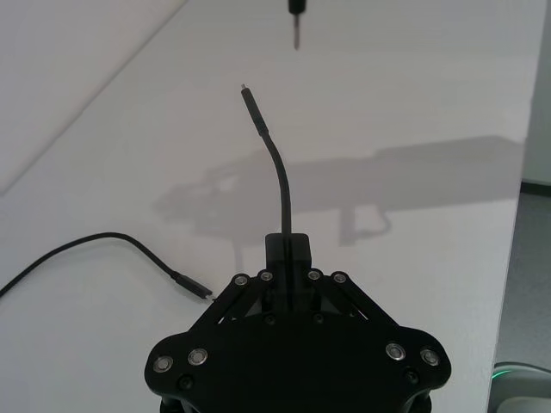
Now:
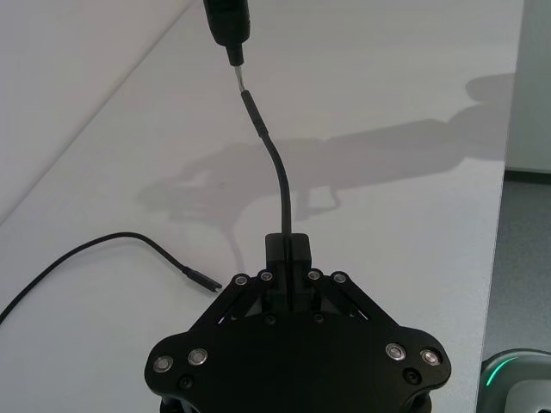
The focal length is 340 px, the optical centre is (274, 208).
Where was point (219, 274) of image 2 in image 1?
[210, 281]
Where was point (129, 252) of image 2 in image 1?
[115, 253]
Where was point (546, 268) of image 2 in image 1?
[542, 282]
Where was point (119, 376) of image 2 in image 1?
[96, 388]
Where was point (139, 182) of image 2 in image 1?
[130, 180]
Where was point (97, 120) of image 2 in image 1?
[90, 112]
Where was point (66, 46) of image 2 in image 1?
[61, 33]
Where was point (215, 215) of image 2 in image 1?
[208, 218]
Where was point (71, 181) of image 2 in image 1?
[59, 175]
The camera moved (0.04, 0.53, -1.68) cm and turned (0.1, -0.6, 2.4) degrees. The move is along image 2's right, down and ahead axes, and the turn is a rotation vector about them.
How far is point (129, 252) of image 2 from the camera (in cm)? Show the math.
Same point in image 1: (115, 253)
Lens distortion: small
With the camera's turn undone = (115, 253) rotated by (-0.1, 0.6, -2.4) degrees = (121, 260)
Disparity in x = 121 - 129 = -8 px, too small to triangulate
Estimated depth ≈ 32.0 cm
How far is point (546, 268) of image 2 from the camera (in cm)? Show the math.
Same point in image 1: (542, 282)
Lens distortion: small
With the camera's turn undone = (542, 282) rotated by (-0.1, 0.6, -2.4) degrees = (551, 272)
Disparity in x = 551 - 546 = 5 px, too small to triangulate
Estimated depth ≈ 100.2 cm
